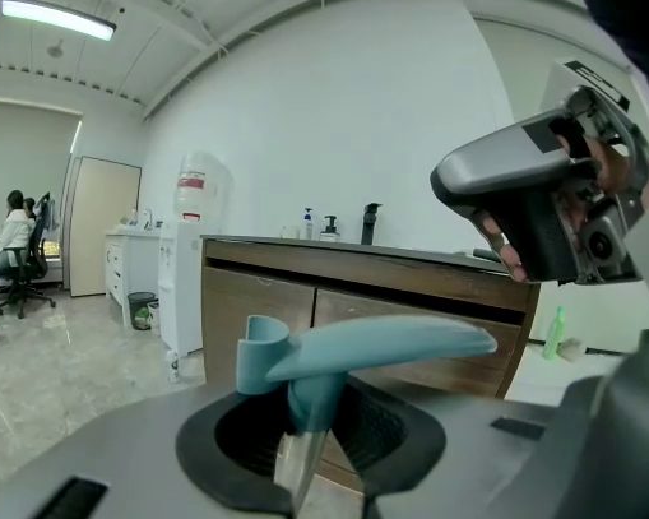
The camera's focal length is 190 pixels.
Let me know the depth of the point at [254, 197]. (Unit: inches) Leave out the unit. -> 42.3
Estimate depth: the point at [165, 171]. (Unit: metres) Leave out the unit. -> 1.647
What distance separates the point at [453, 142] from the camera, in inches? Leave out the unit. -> 26.6
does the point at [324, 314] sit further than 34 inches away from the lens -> no
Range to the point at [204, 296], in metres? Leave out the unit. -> 0.520
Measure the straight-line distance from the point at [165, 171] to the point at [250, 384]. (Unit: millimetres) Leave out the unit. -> 2561
